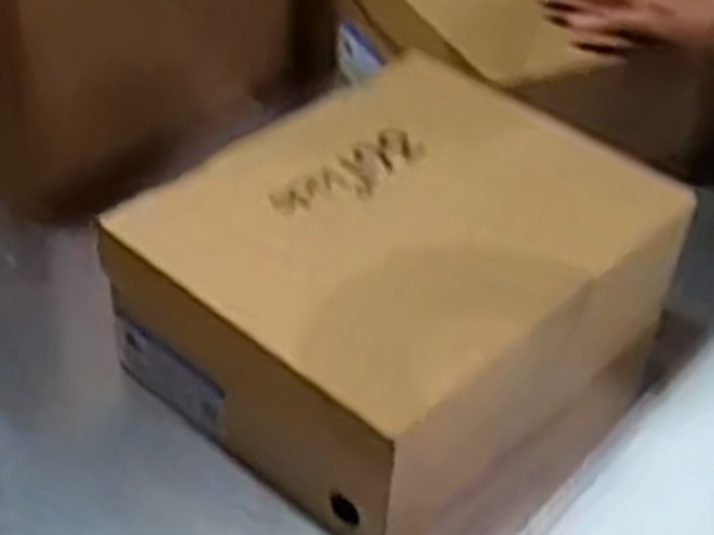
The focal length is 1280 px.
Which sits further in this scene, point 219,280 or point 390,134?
point 390,134

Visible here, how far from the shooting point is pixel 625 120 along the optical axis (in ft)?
3.510

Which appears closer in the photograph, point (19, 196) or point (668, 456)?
point (668, 456)

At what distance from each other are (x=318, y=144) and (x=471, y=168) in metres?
0.105

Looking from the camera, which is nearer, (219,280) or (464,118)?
(219,280)

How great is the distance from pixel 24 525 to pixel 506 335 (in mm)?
317

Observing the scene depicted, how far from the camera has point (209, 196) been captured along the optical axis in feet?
2.716

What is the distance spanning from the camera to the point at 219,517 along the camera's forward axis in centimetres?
80.0

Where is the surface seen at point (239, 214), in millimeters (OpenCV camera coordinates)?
(-76, -34, 819)

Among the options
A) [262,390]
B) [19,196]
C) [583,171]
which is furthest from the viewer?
[19,196]

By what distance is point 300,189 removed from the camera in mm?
839

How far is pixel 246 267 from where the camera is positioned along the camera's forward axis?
2.582 ft

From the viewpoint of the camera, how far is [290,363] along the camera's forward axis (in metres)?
0.739

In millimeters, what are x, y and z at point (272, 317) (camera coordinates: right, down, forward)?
(-51, 30, 762)

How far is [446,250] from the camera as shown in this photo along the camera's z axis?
805 millimetres

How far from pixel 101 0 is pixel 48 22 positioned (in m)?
0.039

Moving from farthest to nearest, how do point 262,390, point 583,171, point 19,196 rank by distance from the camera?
point 19,196
point 583,171
point 262,390

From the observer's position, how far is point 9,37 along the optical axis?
88.0cm

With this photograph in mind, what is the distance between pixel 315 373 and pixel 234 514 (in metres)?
0.131

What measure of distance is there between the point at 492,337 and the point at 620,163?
0.600ft

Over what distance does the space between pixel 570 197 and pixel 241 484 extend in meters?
0.285

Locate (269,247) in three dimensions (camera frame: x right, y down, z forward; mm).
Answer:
(-55, -12, 801)

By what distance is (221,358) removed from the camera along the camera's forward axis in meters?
0.783
